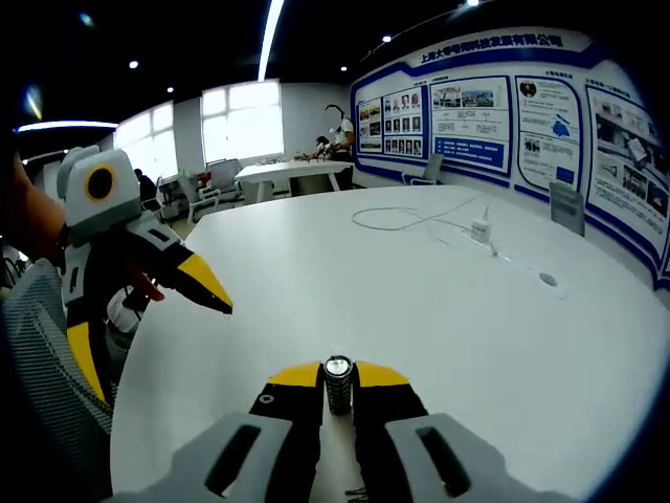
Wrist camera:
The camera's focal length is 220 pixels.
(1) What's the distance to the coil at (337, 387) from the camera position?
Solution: It's 0.11 metres away.
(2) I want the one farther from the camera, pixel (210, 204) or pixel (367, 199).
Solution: Pixel (210, 204) is farther.
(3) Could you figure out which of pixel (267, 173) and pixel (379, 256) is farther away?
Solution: Pixel (267, 173), I'd say.
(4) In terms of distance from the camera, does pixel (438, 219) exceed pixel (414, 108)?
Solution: no
